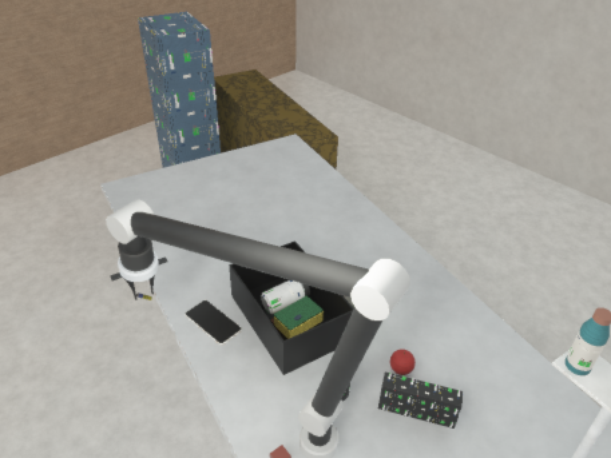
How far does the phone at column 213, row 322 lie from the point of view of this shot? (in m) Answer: 1.43
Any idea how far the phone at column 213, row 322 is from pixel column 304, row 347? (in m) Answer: 0.28
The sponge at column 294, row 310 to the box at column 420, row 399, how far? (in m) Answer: 0.38
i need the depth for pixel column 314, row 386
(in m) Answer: 1.29
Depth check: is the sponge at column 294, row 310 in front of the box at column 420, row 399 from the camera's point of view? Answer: No.
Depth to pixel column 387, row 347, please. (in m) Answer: 1.38
